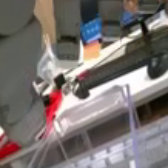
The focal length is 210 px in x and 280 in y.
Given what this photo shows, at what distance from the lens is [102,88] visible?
71.9 centimetres

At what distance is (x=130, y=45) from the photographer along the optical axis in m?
0.95

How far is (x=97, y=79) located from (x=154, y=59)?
0.25 m

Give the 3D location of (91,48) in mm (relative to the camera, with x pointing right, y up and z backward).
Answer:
(35, 118, -942)

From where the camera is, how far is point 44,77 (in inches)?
40.81

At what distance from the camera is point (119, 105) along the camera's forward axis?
0.796 feet

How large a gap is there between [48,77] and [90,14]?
310mm

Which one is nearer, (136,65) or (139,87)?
(139,87)

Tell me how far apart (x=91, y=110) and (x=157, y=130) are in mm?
90

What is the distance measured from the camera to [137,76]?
25.50 inches

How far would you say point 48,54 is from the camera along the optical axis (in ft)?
3.44

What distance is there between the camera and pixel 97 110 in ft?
0.83

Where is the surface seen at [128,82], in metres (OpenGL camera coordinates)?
(0.139, 0.003, -0.648)

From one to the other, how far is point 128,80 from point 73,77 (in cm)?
42.0

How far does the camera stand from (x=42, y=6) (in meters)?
2.67

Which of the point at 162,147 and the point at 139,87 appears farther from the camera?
the point at 139,87

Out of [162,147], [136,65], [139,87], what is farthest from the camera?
[136,65]

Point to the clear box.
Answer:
(130, 110)
